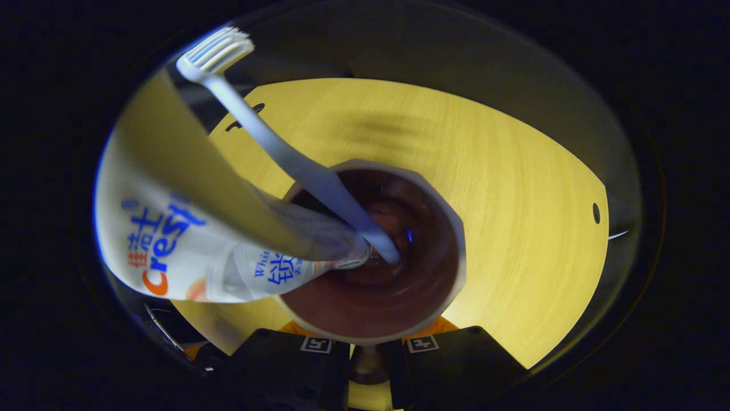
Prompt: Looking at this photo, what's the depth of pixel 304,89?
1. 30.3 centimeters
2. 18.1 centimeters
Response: 1

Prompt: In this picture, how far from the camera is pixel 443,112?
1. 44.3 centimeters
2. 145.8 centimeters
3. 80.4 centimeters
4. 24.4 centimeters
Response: 4

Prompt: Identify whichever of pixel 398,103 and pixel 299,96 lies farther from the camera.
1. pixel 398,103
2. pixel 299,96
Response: 2

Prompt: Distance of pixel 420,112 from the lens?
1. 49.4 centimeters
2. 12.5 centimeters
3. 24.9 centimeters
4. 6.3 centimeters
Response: 3

